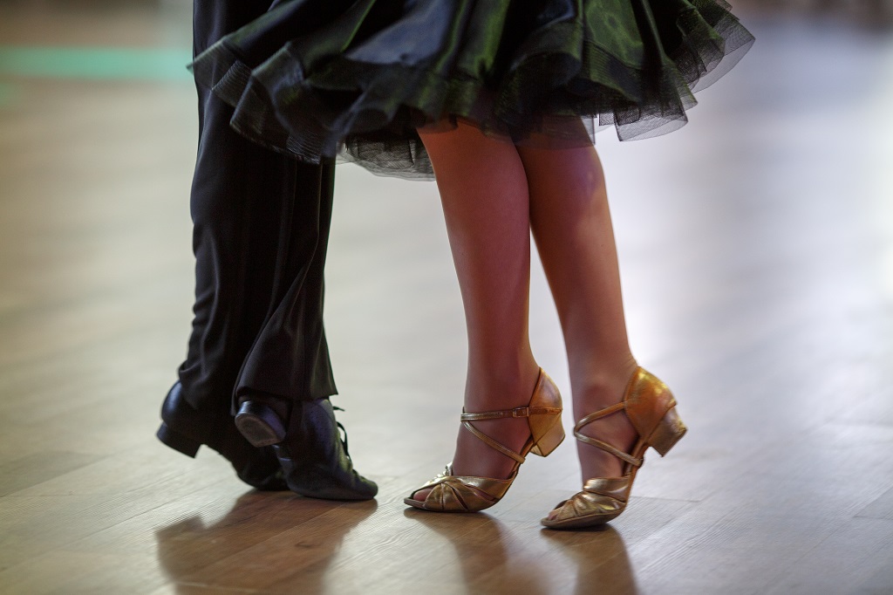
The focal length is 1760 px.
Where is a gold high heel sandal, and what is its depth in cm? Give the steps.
Position in the image: (652, 434)
Edge pixels: (573, 527), (664, 384)
Size in the image = √((664 - 573)² + (527 - 384)²) = 169 px
Physical size ≈ 18.7 cm
Distance from the camera = focal length × physical size / size in the image = 1760 × 18.7 / 169 = 194.7 cm
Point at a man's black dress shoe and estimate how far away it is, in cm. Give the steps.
Position in the image: (307, 448)
Edge pixels: (247, 400), (370, 498)
Size in the image = √((370 - 247)² + (498 - 400)²) = 157 px
Physical size ≈ 18.3 cm
Distance from the camera = focal length × physical size / size in the image = 1760 × 18.3 / 157 = 205.1 cm
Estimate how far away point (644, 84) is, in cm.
187.1
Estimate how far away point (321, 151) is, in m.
1.86
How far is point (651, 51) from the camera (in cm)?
188.1
